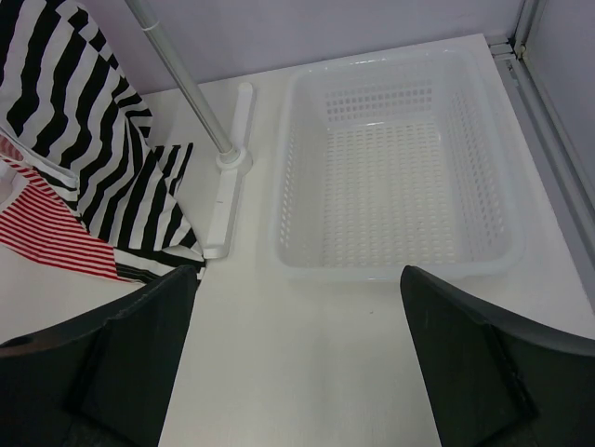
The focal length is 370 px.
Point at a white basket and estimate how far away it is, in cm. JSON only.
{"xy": [391, 177], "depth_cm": 54.4}
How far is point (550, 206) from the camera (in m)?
0.470
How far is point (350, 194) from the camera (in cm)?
54.5
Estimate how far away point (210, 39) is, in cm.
70.2
